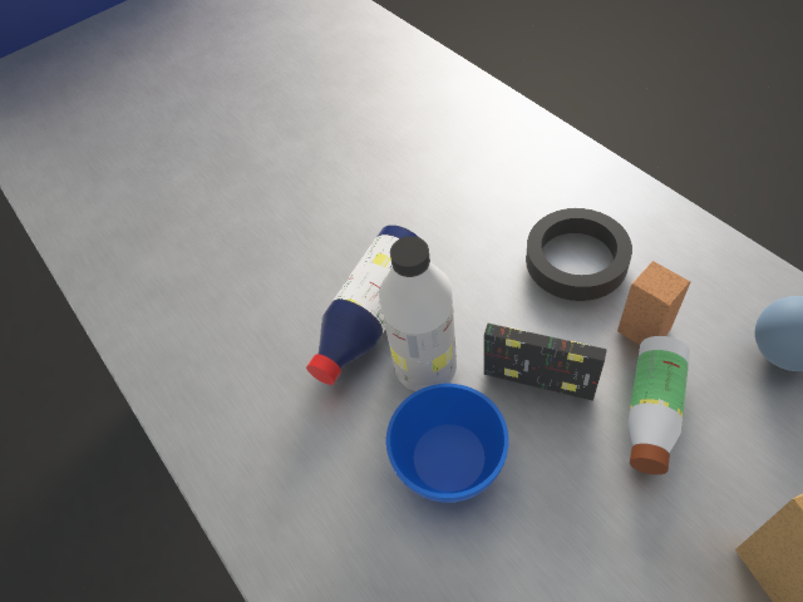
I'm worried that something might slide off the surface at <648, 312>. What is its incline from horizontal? 90 deg
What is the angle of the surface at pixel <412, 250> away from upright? 90 deg
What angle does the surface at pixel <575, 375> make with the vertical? 0 deg
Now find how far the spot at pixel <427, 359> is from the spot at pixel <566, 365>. 12.0 centimeters
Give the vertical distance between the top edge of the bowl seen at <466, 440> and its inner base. 4.2 centimeters
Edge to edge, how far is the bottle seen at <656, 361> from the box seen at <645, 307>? 0.7 centimeters
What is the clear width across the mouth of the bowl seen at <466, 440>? 9.4 centimeters
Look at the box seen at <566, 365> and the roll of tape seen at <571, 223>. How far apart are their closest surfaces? 9.3 centimeters
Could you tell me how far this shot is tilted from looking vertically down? 36 deg
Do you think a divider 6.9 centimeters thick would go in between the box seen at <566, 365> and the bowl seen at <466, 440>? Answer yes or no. No
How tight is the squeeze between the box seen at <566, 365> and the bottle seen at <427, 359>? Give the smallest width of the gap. 2.7 centimeters
